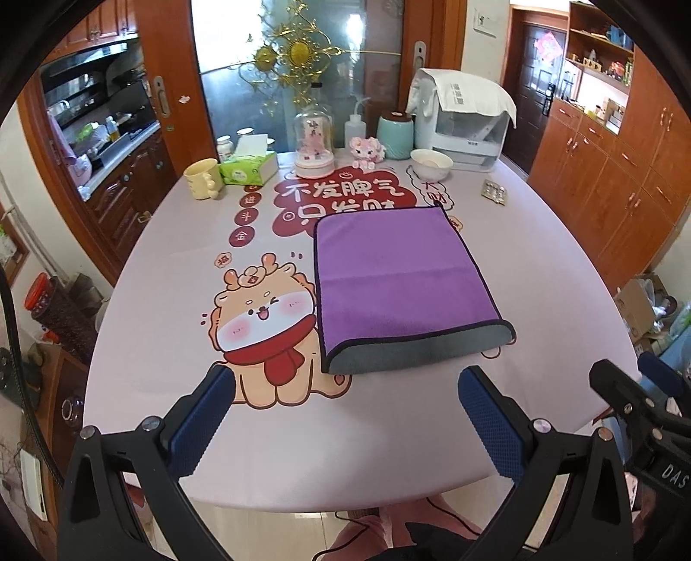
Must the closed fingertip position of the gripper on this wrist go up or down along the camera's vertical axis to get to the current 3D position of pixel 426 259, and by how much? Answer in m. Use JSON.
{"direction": "up", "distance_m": 0.095}

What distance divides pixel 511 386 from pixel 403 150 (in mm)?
670

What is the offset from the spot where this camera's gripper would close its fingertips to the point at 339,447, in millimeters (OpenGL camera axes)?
(-5, -153, -152)

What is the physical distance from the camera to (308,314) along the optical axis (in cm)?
39.7

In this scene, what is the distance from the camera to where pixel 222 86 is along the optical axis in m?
0.559

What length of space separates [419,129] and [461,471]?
2.645 feet

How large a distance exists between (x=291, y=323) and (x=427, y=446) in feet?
0.845

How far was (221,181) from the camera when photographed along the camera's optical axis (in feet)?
2.011

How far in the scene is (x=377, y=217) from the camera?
0.529 metres

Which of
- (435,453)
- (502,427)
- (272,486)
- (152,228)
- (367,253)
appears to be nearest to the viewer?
(502,427)

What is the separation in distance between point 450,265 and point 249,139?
0.588 metres

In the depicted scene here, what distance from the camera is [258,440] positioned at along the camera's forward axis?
11.19 inches

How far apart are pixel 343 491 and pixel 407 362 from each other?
0.188 metres

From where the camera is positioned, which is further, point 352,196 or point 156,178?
point 156,178

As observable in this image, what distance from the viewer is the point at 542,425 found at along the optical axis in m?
0.061

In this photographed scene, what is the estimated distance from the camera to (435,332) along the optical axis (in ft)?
1.179

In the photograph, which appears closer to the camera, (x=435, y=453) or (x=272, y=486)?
(x=272, y=486)

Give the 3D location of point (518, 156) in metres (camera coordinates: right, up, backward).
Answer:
(2.142, 1.676, -2.429)

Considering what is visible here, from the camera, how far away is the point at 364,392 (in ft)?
1.068

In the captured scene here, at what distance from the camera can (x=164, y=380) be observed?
32.2 centimetres

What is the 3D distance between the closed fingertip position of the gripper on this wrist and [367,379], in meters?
0.223

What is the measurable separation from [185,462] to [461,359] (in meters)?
0.367

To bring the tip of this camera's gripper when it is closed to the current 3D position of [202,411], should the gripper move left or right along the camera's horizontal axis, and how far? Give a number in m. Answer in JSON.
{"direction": "left", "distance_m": 0.050}

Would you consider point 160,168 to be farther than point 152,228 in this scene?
Yes

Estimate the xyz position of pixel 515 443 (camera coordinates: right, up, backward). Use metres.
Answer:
(0.054, -0.047, -0.060)

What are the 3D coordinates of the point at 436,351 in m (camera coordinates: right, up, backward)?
(0.128, -0.082, -0.346)

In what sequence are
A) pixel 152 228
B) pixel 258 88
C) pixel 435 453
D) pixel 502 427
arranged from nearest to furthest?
pixel 502 427, pixel 435 453, pixel 152 228, pixel 258 88
